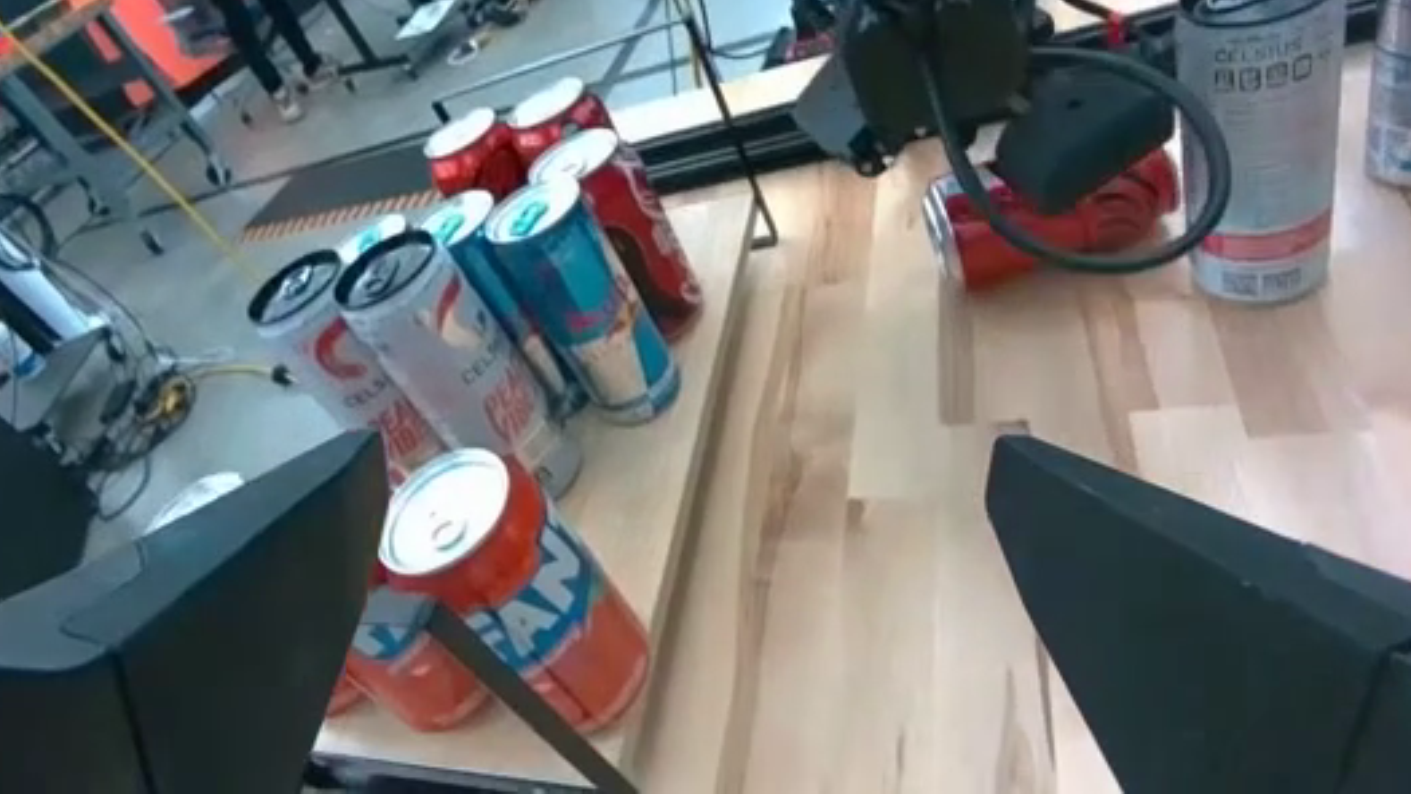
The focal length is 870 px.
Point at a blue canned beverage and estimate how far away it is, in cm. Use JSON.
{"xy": [540, 229], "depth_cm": 41.2}
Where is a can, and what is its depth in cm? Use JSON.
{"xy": [1262, 14], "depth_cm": 34.3}
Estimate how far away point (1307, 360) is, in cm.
39.2
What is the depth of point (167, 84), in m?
4.309
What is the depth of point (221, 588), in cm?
6.9
